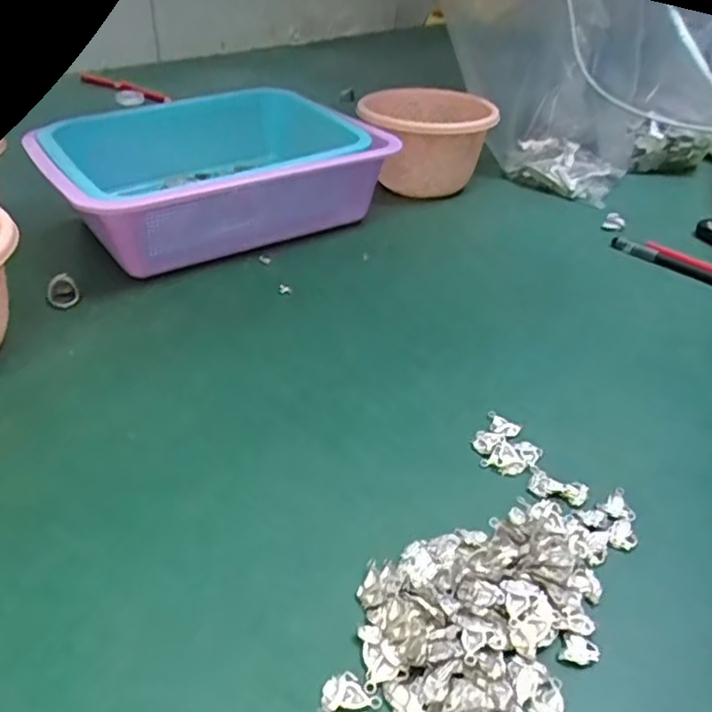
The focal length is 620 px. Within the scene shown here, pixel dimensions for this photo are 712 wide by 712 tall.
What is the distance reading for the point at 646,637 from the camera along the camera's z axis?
0.904ft

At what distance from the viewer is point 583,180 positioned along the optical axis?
2.354 ft

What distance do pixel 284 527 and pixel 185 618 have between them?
0.213ft

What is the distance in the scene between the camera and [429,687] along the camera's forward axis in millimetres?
243

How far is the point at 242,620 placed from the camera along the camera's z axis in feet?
0.905

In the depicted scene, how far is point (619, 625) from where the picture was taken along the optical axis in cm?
27.6

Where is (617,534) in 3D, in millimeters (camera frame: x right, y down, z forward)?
(132, 90, 315)

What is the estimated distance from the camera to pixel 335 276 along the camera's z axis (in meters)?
0.554

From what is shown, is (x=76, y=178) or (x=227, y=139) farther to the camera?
(x=227, y=139)

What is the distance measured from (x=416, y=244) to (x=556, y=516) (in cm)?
34.0

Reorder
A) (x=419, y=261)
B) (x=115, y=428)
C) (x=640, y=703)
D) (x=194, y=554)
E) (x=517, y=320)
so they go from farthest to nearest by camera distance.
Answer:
(x=419, y=261), (x=517, y=320), (x=115, y=428), (x=194, y=554), (x=640, y=703)

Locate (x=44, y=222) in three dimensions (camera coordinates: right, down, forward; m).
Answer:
(-0.287, -0.123, 0.575)

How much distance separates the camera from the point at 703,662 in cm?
26.8

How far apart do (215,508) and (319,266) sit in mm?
284

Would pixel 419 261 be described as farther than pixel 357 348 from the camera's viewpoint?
Yes

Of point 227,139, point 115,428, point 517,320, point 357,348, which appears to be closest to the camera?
point 115,428

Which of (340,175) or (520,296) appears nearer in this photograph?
(520,296)

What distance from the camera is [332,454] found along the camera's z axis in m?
0.366

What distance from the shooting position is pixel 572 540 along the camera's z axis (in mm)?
306

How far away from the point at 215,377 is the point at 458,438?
167 mm

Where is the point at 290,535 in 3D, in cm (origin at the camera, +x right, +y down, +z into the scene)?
(-3.3, 9.1, 31.6)

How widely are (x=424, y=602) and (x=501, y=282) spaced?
33.7cm

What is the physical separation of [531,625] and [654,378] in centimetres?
23.8
